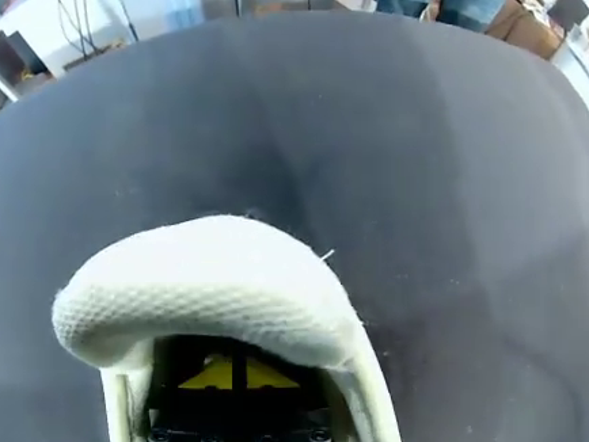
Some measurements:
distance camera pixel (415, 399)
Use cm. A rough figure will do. 13
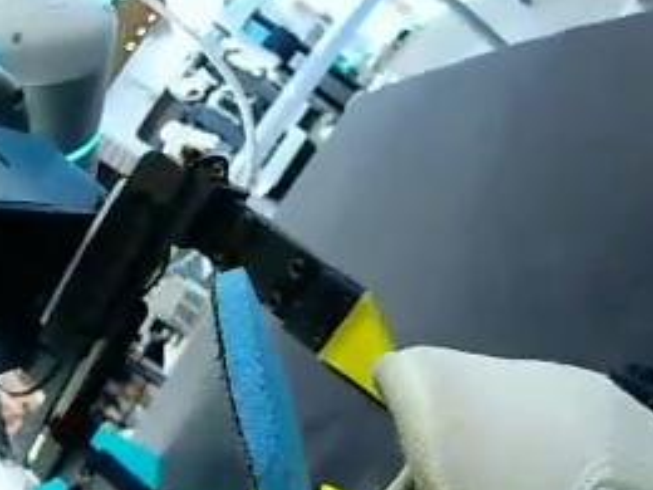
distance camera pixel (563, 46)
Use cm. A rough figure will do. 38
